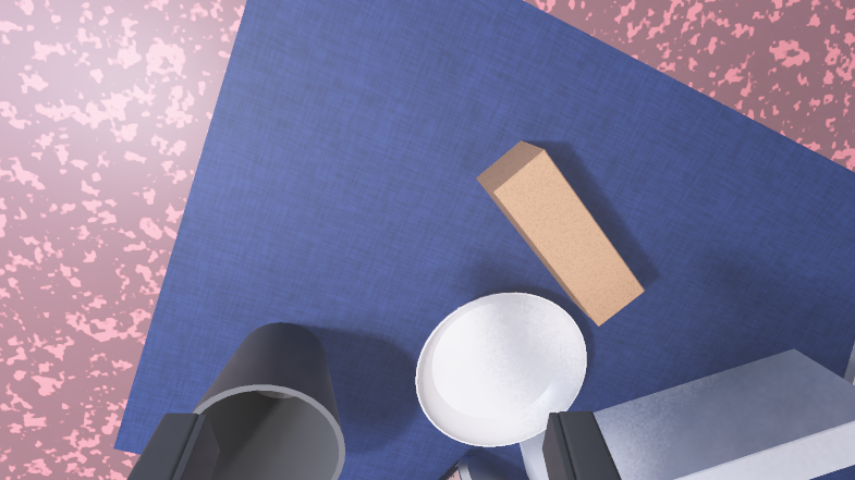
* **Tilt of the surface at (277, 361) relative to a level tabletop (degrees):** 82°
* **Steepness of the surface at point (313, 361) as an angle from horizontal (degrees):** 82°
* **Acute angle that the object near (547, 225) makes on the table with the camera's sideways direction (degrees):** 51°
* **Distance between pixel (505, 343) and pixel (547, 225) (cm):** 10 cm
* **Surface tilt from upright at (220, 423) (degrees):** 8°
